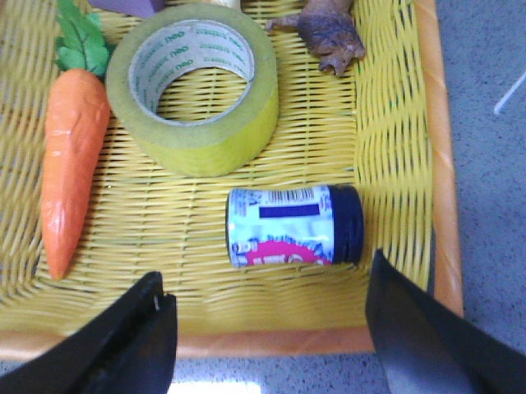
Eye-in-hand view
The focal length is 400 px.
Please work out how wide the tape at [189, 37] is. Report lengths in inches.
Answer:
4.3
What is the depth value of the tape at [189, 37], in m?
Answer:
0.287
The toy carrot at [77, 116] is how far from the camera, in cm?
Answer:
27.4
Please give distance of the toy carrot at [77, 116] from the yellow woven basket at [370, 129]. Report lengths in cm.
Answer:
20.0
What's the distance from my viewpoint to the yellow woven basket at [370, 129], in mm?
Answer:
284
